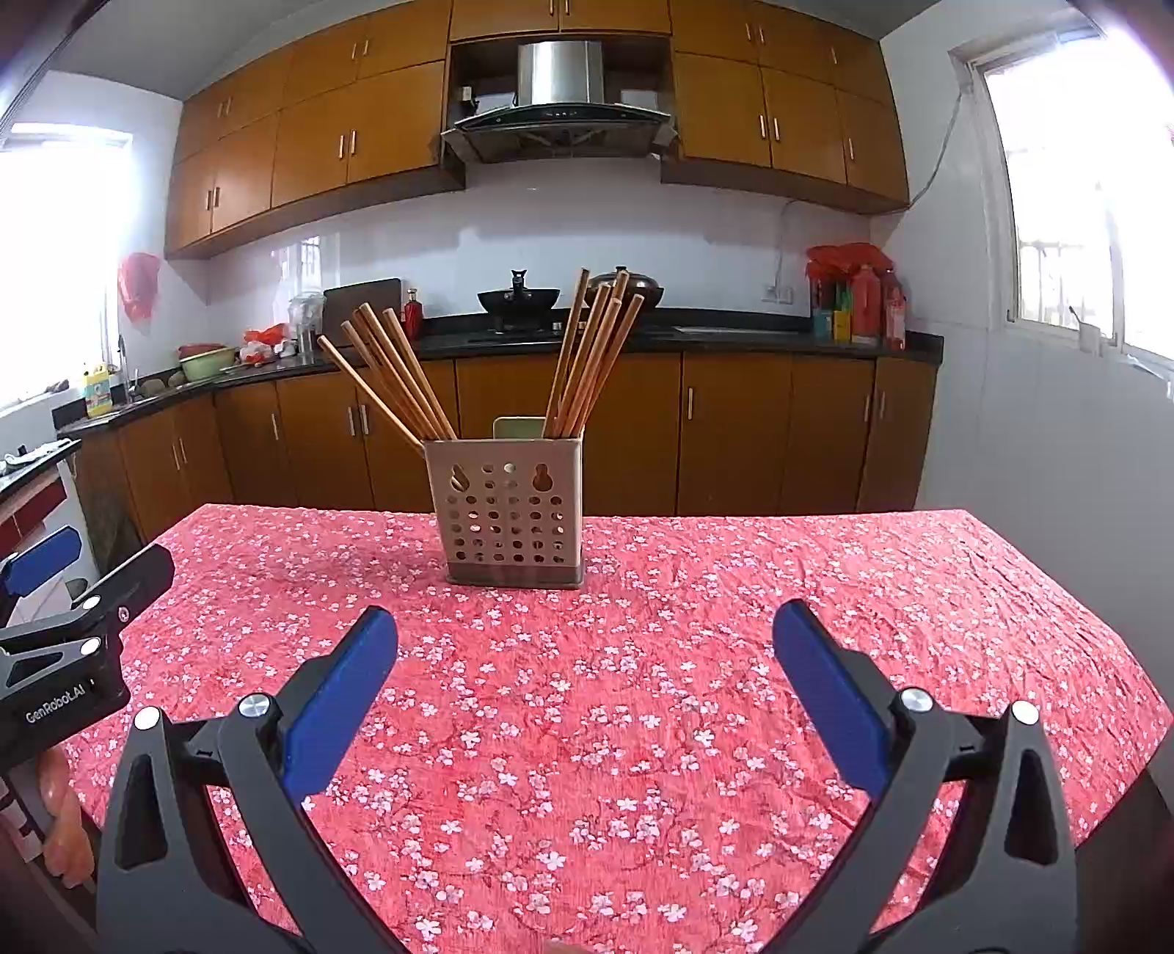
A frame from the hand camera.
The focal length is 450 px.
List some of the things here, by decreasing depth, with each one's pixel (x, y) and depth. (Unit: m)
- red bottle: [412, 315]; 1.802 m
- red plastic bag: [272, 336]; 1.781 m
- black cutting board: [340, 303]; 1.781 m
- clear plastic container: [305, 310]; 1.729 m
- red plastic bag: [846, 259]; 1.617 m
- red bottle: [866, 320]; 1.557 m
- red bottle: [895, 301]; 1.442 m
- stainless steel range hood: [560, 109]; 1.214 m
- wooden chopstick: [394, 391]; 0.324 m
- wooden chopstick: [585, 387]; 0.318 m
- wooden chopstick: [598, 309]; 0.284 m
- wooden chopstick: [365, 313]; 0.283 m

